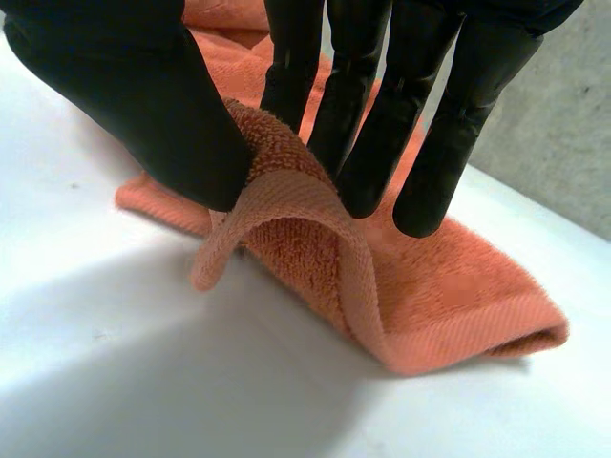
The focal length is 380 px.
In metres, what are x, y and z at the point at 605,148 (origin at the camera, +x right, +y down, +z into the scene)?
(0.392, -0.100, 0.481)

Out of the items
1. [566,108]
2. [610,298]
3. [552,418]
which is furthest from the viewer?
[566,108]

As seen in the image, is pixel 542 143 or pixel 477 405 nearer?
pixel 477 405

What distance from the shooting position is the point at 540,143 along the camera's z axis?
1.714ft

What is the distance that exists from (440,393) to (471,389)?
0.021m

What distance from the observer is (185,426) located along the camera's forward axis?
0.458 feet

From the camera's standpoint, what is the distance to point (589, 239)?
47.1cm

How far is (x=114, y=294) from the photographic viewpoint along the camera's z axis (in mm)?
170

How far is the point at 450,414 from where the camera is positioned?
17.8cm

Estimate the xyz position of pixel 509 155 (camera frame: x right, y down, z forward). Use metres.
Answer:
(0.304, -0.104, 0.548)

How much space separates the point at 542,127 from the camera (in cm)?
51.8

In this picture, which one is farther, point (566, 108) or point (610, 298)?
point (566, 108)

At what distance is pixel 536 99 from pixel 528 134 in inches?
1.84

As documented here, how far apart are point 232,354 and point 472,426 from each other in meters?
0.119

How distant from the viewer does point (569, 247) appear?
41.0cm

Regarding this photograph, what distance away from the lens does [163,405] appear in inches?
5.61

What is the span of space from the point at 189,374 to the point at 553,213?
0.539 meters

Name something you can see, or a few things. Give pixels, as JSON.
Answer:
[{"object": "towel", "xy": [458, 287]}]
